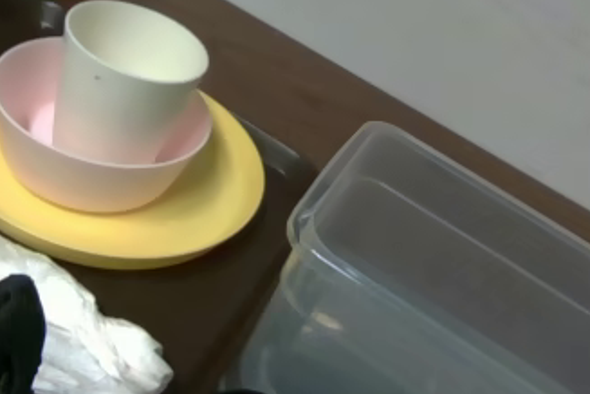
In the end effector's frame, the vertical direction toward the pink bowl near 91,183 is down.
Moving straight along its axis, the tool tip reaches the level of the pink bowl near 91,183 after 7.0 in.
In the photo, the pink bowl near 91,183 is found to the left of the gripper.
